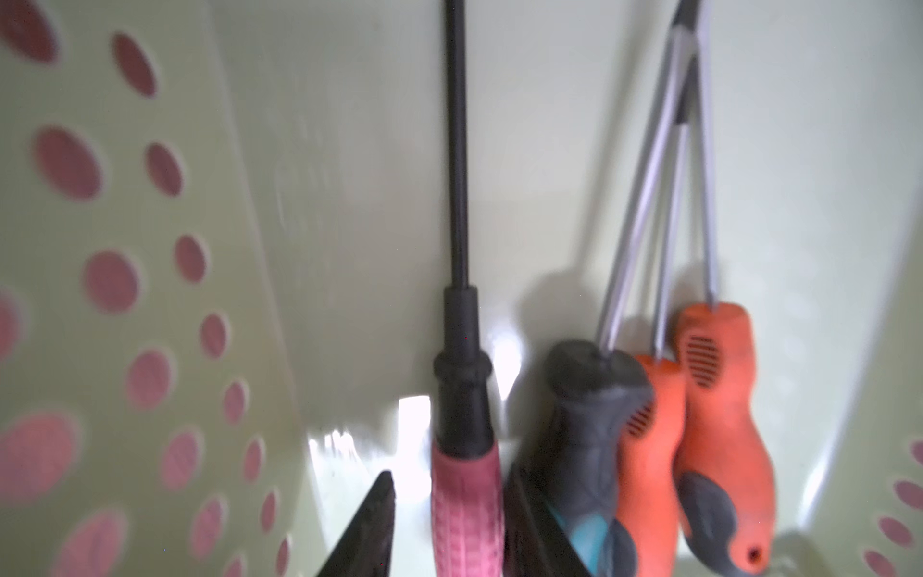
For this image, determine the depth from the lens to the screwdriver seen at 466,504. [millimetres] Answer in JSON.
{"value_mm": 87}
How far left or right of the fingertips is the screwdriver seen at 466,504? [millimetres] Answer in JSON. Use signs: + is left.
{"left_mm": -3}
